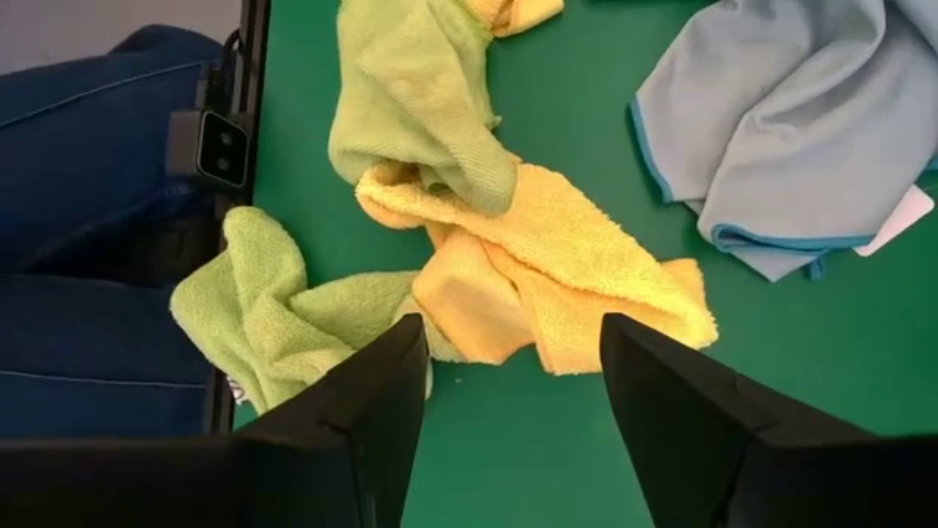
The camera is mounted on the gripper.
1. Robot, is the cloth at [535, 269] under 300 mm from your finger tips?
yep
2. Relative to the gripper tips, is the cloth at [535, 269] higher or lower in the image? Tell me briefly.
The cloth at [535, 269] is higher in the image.
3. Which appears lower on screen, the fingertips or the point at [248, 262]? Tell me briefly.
The fingertips are lower in the picture.
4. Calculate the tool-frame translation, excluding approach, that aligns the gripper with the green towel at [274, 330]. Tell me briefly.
It's 130 mm to the left and 83 mm down.
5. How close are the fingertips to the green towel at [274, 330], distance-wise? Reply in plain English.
Distance from the fingertips to the green towel at [274, 330]: 222 mm.
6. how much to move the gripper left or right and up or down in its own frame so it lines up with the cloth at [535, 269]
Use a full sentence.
It's 28 mm to the right and 45 mm down in the gripper's frame.
